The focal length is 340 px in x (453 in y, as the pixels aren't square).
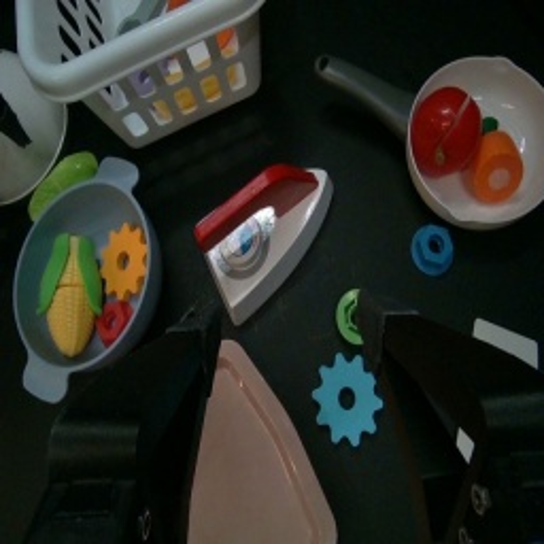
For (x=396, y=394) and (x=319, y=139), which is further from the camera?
(x=319, y=139)

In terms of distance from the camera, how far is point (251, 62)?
29.2cm

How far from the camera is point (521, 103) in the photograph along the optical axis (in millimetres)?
266

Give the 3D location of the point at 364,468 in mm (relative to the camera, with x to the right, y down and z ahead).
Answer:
(66, 108, 243)

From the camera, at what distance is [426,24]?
12.92 inches

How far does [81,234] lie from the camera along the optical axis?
29.5cm

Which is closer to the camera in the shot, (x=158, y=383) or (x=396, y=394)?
(x=158, y=383)

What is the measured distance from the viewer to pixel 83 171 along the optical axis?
29.8cm

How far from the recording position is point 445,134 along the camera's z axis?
0.247m

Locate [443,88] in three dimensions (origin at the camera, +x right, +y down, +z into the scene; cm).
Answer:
(13.2, -10.6, 25.7)

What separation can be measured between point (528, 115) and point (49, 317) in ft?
1.305

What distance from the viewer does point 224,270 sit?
0.879ft

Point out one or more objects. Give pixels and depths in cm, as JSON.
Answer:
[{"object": "white dish", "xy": [517, 98], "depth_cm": 26.6}, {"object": "blue gear", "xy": [341, 398], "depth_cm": 25.7}, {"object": "toy iron", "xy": [260, 232], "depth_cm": 26.5}]

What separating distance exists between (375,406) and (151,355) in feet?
0.645

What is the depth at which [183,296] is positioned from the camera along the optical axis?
11.56 inches

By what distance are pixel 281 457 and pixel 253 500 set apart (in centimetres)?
3.1

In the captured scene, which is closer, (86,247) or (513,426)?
(513,426)

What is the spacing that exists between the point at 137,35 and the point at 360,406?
25.3 cm
